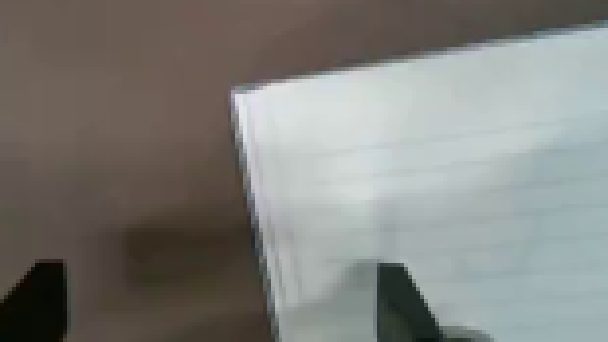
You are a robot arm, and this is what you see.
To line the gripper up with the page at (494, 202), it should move 7.9 cm to the right and 2.1 cm up.
